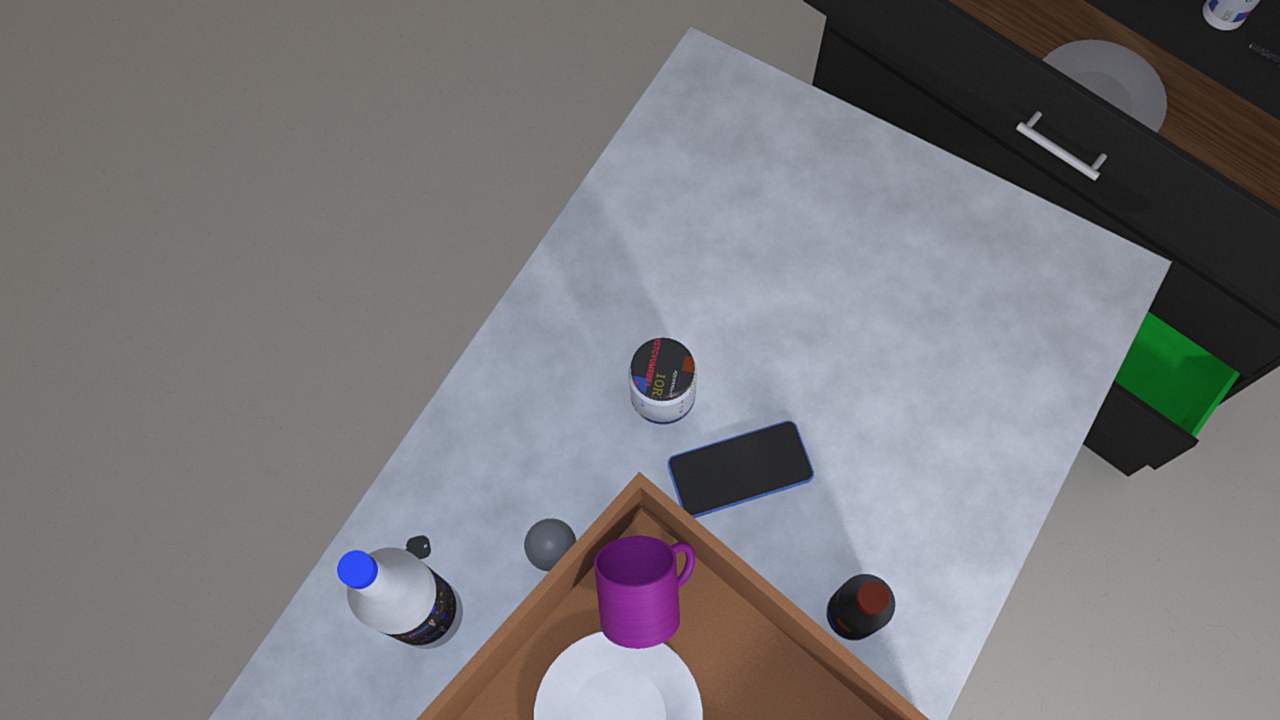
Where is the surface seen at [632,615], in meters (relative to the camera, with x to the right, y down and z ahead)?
(-0.007, 0.255, 1.116)

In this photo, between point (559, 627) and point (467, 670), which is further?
point (559, 627)

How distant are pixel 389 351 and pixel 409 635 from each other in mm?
1132

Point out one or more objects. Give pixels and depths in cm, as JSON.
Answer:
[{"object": "bottle", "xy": [860, 607], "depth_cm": 108.4}, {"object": "ball", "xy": [548, 543], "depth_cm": 117.7}]

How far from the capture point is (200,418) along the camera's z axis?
210.7cm

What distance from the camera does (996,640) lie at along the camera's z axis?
193.8cm

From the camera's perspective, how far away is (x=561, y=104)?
232.1 centimetres

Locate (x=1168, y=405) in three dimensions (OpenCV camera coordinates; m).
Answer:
(0.891, 0.077, 1.885)

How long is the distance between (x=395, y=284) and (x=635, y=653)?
3.965 feet

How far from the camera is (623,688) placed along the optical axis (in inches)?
46.19

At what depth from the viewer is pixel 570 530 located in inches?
47.15

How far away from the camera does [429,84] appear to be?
92.30 inches

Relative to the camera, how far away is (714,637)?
1193 mm

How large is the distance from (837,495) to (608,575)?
0.896 ft

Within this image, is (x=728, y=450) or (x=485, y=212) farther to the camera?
(x=485, y=212)

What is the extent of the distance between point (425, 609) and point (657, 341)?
14.67 inches

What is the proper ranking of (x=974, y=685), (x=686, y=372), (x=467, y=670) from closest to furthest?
(x=467, y=670) < (x=686, y=372) < (x=974, y=685)

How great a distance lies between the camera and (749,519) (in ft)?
4.060
